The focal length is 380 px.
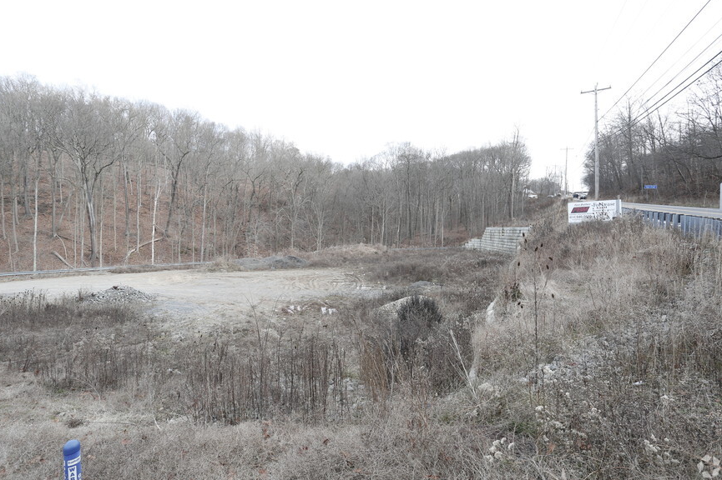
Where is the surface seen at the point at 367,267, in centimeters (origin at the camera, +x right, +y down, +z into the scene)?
(44, 175, 2470)

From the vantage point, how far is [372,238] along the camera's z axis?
53.9 meters

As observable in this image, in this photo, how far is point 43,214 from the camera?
37.9 metres

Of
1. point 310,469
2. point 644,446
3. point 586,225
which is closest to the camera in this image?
point 644,446

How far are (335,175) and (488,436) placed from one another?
54981 millimetres

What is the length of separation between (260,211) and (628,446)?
5650cm

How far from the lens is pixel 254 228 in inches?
1864

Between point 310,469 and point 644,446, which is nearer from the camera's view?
point 644,446

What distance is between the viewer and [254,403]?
4.84 metres

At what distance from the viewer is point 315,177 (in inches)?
1997

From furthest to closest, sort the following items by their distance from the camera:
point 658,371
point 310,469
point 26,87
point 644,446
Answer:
point 26,87 > point 658,371 > point 310,469 > point 644,446

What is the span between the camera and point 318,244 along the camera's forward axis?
45.5 metres

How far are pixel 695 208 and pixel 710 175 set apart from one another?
1371 cm

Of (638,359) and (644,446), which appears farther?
(638,359)

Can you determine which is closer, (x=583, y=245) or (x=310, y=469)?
(x=310, y=469)

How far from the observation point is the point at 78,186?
33.9 metres

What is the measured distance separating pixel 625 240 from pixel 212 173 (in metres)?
41.4

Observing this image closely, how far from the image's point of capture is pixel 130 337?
29.8 feet

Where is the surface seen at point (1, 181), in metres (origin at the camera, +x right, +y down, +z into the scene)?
(-32.62, -5.34, 34.49)

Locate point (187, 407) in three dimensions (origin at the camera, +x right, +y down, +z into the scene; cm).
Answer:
(-217, 211, 477)

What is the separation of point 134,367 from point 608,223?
16.2m

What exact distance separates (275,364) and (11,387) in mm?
3931

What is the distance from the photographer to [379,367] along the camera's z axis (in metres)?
4.84
